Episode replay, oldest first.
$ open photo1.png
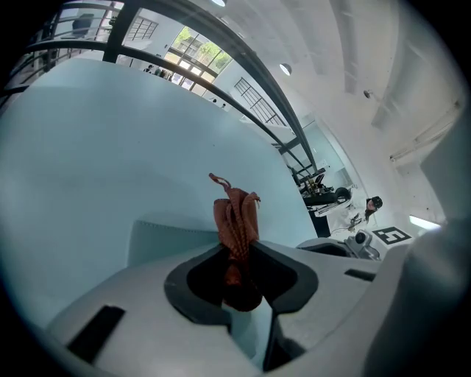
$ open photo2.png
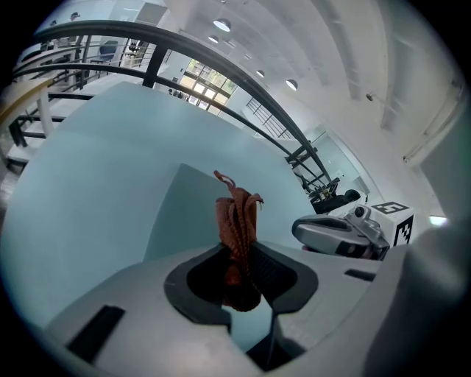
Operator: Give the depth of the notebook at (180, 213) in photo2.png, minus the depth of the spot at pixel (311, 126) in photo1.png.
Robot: -432.7cm
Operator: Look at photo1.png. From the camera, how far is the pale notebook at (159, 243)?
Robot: roughly 9.2cm
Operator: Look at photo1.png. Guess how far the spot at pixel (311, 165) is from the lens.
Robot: roughly 199.9cm
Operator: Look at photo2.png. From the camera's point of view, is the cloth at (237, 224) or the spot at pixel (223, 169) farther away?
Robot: the spot at pixel (223, 169)
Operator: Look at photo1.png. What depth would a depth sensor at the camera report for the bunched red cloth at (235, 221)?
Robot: roughly 9.7cm
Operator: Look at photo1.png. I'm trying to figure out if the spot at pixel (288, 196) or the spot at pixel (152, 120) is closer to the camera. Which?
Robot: the spot at pixel (152, 120)
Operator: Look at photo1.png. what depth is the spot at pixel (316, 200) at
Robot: roughly 104.0cm
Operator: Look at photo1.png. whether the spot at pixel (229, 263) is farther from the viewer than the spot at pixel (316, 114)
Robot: no
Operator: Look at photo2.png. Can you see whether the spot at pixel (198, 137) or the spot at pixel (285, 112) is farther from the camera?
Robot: the spot at pixel (285, 112)
